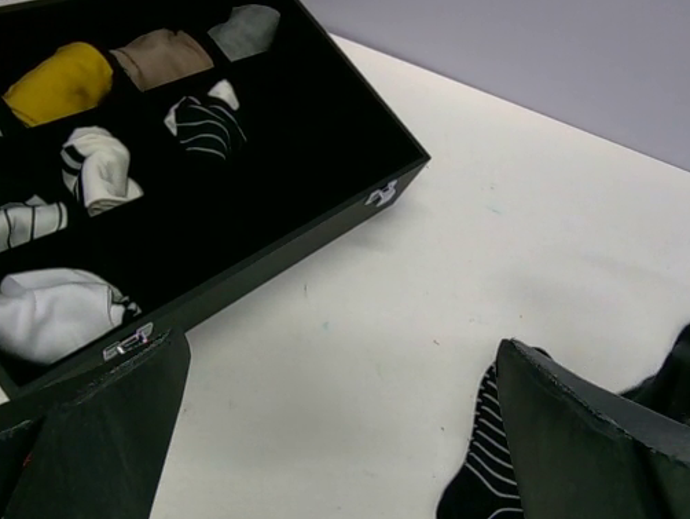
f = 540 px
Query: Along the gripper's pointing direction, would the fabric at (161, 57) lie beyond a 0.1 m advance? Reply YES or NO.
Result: YES
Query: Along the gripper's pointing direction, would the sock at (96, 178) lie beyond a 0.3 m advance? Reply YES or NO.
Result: NO
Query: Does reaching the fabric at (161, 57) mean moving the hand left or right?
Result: left
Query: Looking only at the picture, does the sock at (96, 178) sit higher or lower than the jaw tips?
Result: higher
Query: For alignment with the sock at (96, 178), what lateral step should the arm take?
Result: 17.5 cm to the left
